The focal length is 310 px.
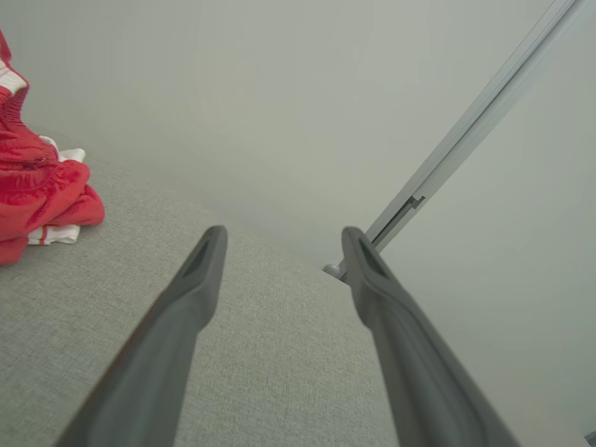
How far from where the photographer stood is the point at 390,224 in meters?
0.730

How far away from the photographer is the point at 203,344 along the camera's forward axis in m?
0.248

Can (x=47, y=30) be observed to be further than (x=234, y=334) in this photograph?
Yes

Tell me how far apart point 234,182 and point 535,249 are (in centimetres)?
73.1

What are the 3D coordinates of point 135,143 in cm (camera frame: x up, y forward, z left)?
(18.0, 67.3, 36.6)

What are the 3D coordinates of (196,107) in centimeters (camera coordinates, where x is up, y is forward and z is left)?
(24.6, 63.0, 21.4)

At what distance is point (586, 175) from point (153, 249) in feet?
2.783

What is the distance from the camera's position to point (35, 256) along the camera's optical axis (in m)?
0.228

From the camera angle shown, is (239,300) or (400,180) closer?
(239,300)

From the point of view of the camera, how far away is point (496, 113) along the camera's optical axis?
60.0 centimetres

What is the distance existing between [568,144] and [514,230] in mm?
210

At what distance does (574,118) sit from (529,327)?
1.812 feet

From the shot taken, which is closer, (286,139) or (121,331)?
(121,331)

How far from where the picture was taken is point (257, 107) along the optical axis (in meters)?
0.623

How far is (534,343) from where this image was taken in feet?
2.774

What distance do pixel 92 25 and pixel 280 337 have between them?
2.283 feet

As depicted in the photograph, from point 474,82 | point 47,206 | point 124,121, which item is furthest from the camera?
point 124,121

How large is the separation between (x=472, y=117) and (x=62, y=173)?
0.682 meters

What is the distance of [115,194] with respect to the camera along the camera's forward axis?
0.344 m

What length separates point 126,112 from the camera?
64.3cm

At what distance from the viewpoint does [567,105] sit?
0.582 metres

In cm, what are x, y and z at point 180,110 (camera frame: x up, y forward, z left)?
(24.0, 63.5, 24.8)

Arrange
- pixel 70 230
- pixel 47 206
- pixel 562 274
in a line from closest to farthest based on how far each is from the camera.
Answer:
pixel 47 206, pixel 70 230, pixel 562 274
